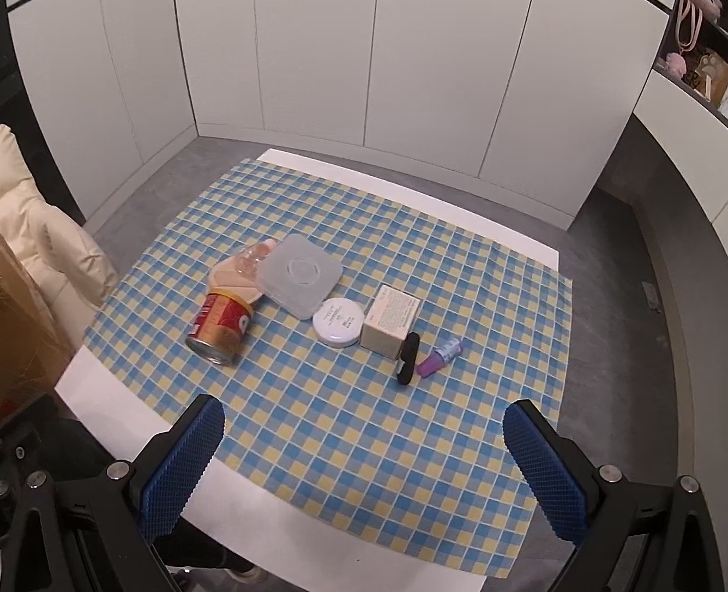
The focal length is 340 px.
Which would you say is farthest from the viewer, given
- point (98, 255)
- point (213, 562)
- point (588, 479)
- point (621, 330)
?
point (621, 330)

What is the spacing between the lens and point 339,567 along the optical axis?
0.232m

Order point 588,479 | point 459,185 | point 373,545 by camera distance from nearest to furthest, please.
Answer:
point 588,479 → point 373,545 → point 459,185

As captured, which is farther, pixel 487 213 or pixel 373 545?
pixel 487 213

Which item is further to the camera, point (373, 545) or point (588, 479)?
point (373, 545)

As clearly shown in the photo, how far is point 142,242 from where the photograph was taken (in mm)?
1027

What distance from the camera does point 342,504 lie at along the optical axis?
269 mm

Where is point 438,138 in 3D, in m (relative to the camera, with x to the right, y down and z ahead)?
(0.276, -0.584, 1.127)

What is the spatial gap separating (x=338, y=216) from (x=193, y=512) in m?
0.420

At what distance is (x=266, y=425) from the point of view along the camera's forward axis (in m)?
0.306

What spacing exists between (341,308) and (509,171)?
1.061 metres

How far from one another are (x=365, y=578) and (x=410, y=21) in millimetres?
1275

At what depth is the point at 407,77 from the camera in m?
0.973

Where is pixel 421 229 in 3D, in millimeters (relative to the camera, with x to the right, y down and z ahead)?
(83, -96, 475)

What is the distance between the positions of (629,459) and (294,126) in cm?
174.4

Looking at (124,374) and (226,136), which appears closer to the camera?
(124,374)

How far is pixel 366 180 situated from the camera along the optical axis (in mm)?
533

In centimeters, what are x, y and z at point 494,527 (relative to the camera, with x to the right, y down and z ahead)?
(13.1, 22.9, 25.6)

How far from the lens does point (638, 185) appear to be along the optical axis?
4.374 feet

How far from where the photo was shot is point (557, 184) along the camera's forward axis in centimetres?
107.6

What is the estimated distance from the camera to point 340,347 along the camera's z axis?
0.358 meters

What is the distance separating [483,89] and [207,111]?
1.230m

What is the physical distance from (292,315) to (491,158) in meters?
1.063
